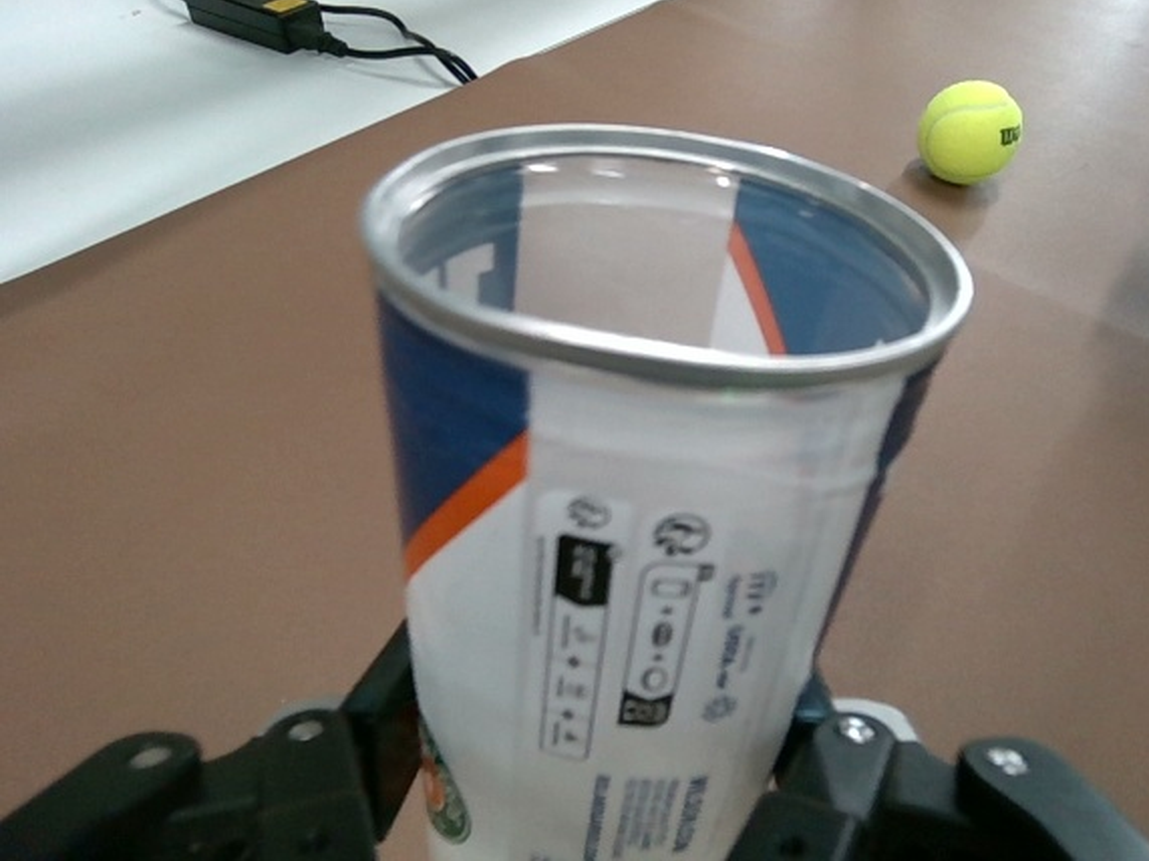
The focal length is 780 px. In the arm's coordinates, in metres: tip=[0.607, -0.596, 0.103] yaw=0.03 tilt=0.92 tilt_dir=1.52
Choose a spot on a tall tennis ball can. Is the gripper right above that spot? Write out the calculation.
Tall tennis ball can: at (644, 501)
Going straight down, the gripper lands at: (589, 844)
Gap right in the picture ≈ 0.002 m
Gap up in the picture ≈ -0.025 m, after correcting for the viewing angle (in raw pixels, the point is above the landing spot)
Picture right, in the arm's axes = (cos(yaw), sin(yaw)) = (cos(0.03), sin(0.03)) = (1.000, 0.030)
Picture up, in the arm's axes = (-sin(yaw), cos(yaw)) = (-0.030, 1.000)
Move = gap right × picture right + gap up × picture up = 0.002 × (1.000, 0.030) + (-0.025) × (-0.030, 1.000) = (0.003, -0.025) m
Target = tip + move = (0.607, -0.596) + (0.003, -0.025) = (0.610, -0.621) m
Length of the move = √(0.003² + (-0.025)²) = 0.025 m
Lined up (within 0.02 m)? 0.025 ≥ 0.02, so no
